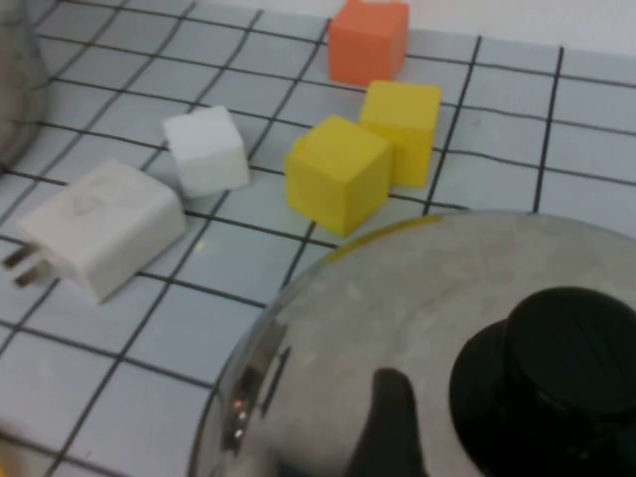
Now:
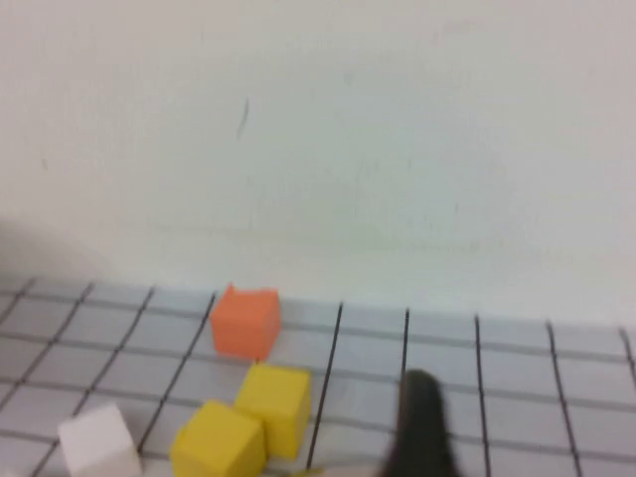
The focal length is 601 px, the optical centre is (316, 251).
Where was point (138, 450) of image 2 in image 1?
[248, 159]
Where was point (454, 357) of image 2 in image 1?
[616, 99]
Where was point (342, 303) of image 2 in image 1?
[480, 37]
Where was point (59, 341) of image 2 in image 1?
[160, 56]
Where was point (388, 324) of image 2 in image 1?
[535, 62]
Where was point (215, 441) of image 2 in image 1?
[335, 143]
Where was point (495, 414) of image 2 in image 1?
out of view
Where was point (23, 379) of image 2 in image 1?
[124, 88]
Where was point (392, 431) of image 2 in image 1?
[534, 166]
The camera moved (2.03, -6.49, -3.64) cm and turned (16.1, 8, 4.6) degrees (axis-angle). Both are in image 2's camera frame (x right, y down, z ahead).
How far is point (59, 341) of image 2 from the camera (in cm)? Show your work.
Match in image 1: (160, 56)
Lens distortion: small
Corrected for the turn = (160, 56) rotated by (-16.1, -8, -4.6) degrees = (67, 243)
Parallax in y = 243 - 341 = -98 px
Pixels from centre = 243 - 251 = -8 px
Depth = (focal length · move down - pixels from centre · move ahead) / parallax = (601 · (-6.49) - (-8) · (-3.64)) / (-98) = (-3900.49 - 29.12) / (-98) = -3929.61 / (-98) = 40.1 cm
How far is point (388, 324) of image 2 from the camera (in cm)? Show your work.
Match in image 1: (535, 62)
Lens distortion: small
Corrected for the turn = (535, 62) rotated by (-16.1, -8, -4.6) degrees = (428, 228)
Parallax in y = 228 - 324 = -96 px
Pixels from centre = 228 - 251 = -23 px
Depth = (focal length · move down - pixels from centre · move ahead) / parallax = (601 · (-6.49) - (-23) · (-3.64)) / (-96) = (-3900.49 - 83.72) / (-96) = -3984.21 / (-96) = 41.5 cm
